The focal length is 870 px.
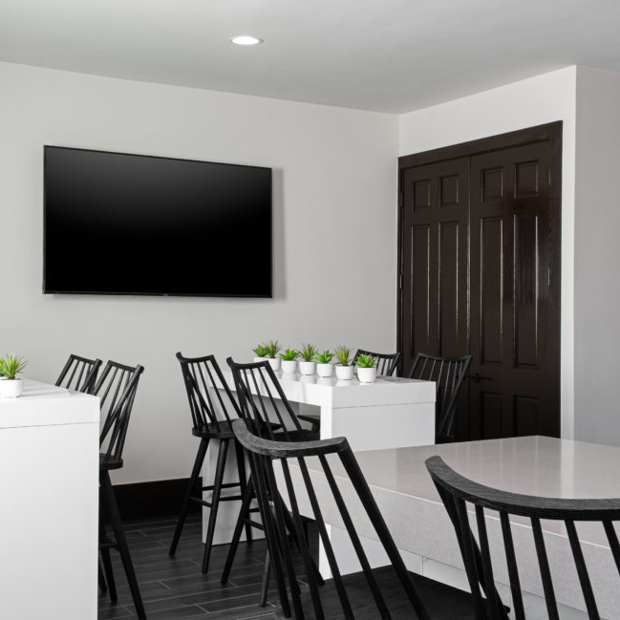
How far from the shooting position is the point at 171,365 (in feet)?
17.3

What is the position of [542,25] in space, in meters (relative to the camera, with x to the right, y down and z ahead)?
(1.08, -1.33, 4.06)

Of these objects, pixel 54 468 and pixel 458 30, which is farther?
pixel 458 30

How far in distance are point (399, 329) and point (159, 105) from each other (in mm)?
2229

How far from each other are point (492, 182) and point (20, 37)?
2.81 meters

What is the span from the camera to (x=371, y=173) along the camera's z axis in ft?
19.7

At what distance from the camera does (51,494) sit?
2.93 meters

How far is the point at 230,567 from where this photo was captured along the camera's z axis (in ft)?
13.0

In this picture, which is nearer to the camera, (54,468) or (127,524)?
(54,468)

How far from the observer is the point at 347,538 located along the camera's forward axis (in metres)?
3.44

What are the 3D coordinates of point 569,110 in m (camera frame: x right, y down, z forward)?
(1.42, -1.09, 4.76)

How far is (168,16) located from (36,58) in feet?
3.64

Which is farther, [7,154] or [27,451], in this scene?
[7,154]

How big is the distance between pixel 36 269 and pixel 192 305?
96 cm

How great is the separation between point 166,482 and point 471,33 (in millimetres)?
3080

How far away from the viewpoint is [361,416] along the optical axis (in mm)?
3692

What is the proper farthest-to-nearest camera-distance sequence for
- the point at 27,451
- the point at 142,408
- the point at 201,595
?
the point at 142,408
the point at 201,595
the point at 27,451

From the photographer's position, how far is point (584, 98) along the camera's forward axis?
4.75 m

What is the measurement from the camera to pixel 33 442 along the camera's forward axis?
2902 mm

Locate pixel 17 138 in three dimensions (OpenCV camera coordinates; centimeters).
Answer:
(-163, -96, 486)

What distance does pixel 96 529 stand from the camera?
300cm

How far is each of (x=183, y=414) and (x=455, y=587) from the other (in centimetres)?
365

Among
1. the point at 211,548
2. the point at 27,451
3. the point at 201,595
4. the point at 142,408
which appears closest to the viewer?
the point at 27,451
